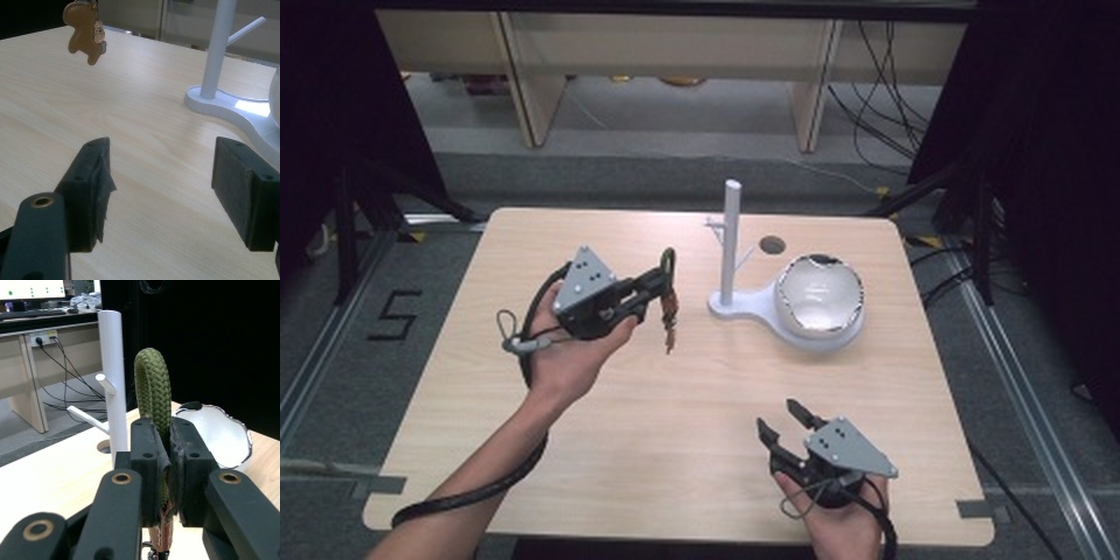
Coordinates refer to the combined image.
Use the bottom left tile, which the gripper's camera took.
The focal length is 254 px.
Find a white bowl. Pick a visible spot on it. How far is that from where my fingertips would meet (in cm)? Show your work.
Where the fingertips would meet: pixel (162, 434), depth ≈ 11.2 cm
White bowl: pixel (218, 434), depth ≈ 40.4 cm
Forward = object depth - fingertip depth = 40.4 - 11.2 = 29.2 cm
Right of the fingertips ≈ 11.7 cm
Down from the fingertips ≈ 1.7 cm
Total distance = √(forward² + right² + down²) = √(29.2² + 11.7² + 1.7²) = 31.5 cm
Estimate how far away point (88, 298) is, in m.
1.86
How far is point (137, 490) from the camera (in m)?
0.07
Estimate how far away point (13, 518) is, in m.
0.35
